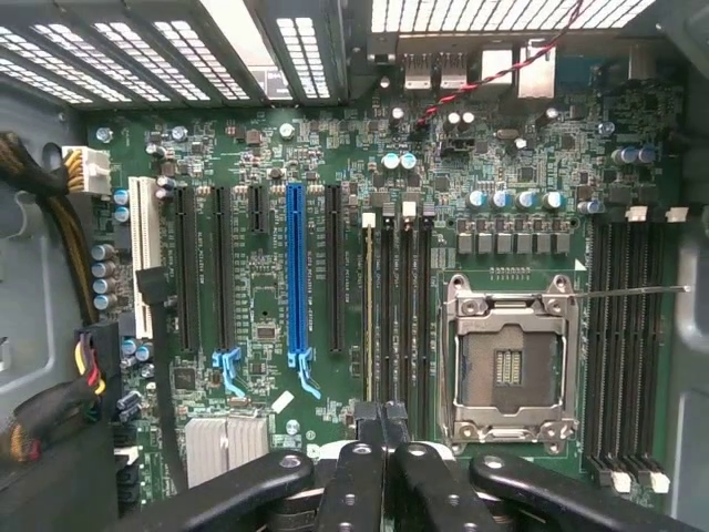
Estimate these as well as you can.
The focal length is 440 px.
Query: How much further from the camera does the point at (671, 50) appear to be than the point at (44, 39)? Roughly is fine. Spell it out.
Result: fifty-two millimetres
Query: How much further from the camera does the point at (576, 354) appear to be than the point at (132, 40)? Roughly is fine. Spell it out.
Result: eighty-nine millimetres
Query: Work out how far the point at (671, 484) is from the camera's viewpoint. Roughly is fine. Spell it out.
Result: two hundred forty-three millimetres
